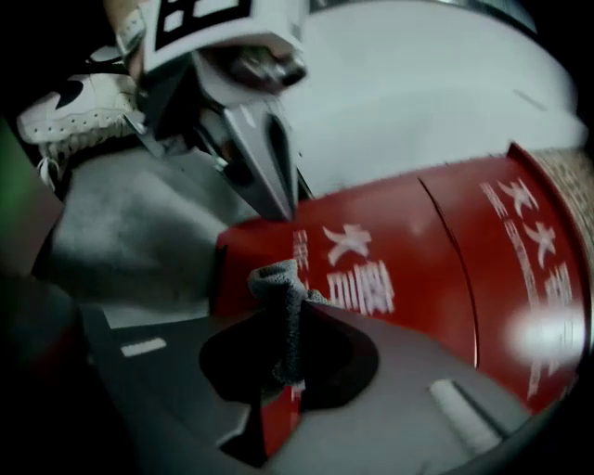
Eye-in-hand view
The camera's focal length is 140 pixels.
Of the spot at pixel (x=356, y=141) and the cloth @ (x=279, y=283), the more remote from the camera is the spot at pixel (x=356, y=141).
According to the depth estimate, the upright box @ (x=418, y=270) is 9.8 cm from the camera.
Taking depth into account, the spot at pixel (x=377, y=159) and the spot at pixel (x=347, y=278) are 37.4 cm apart.
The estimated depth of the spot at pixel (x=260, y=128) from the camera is 7.5 cm.
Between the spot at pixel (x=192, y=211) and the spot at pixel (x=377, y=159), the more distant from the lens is the spot at pixel (x=377, y=159).
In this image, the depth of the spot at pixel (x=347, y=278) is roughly 12.6 cm.
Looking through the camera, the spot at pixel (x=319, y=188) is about 43.8 cm away.
